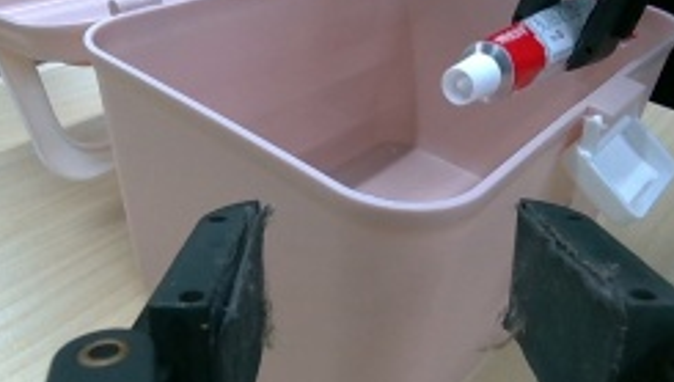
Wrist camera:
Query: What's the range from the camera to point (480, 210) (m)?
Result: 0.152
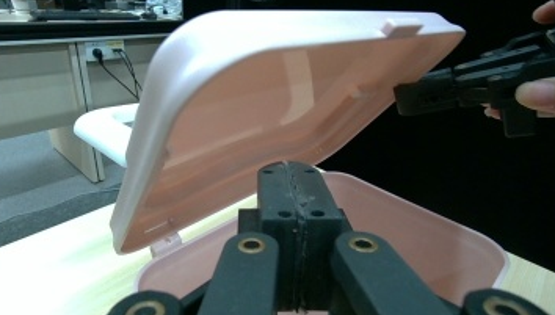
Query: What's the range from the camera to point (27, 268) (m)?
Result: 0.344
